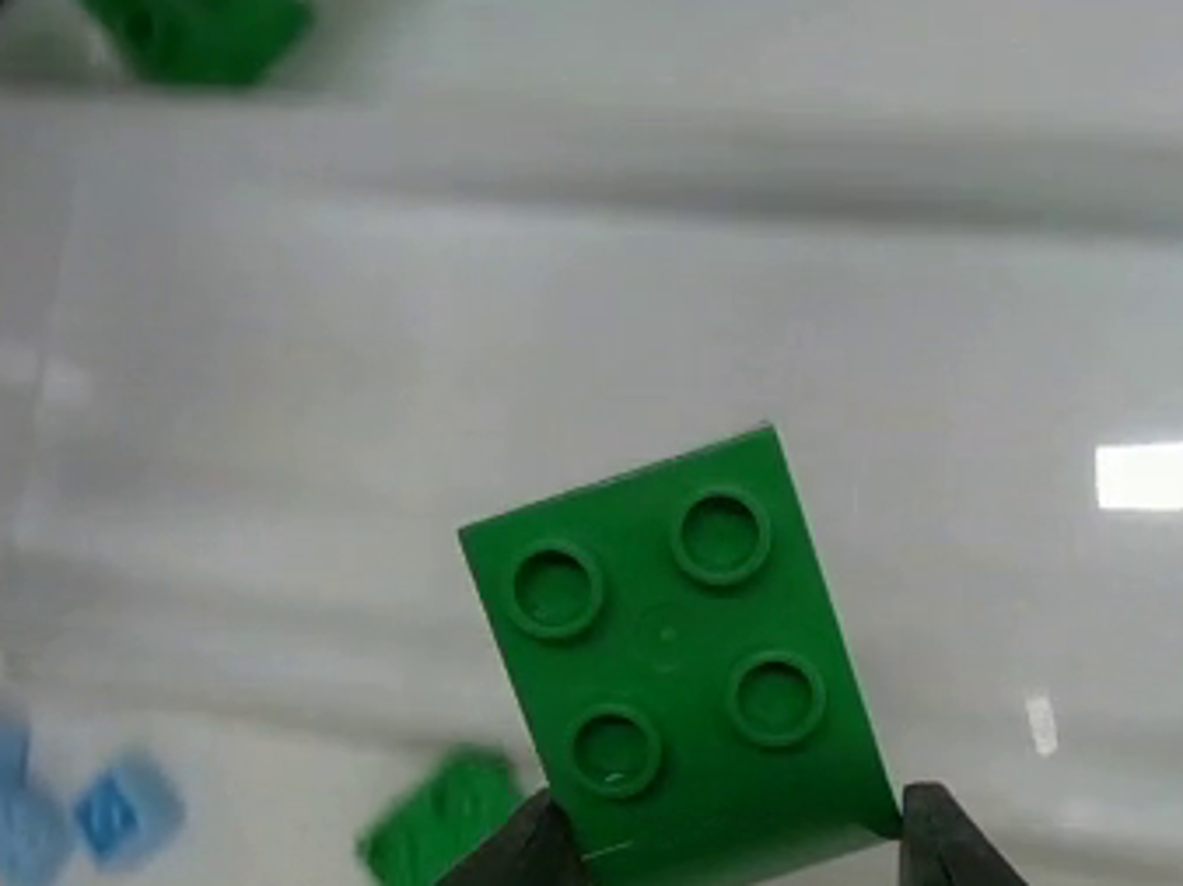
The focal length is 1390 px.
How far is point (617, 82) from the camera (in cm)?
25.6
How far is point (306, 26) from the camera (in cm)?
27.4
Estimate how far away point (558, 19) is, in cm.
26.0
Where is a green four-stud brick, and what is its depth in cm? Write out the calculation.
Position in the image: (677, 663)
Endpoints: (615, 476), (751, 885)
Size in the image = sqrt((751 - 615)^2 + (885 - 476)^2) = 431 px
Physical size ≈ 4.3 cm
Depth = focal length * physical size / size in the image = 1390 * 4.3 / 431 = 13.9 cm
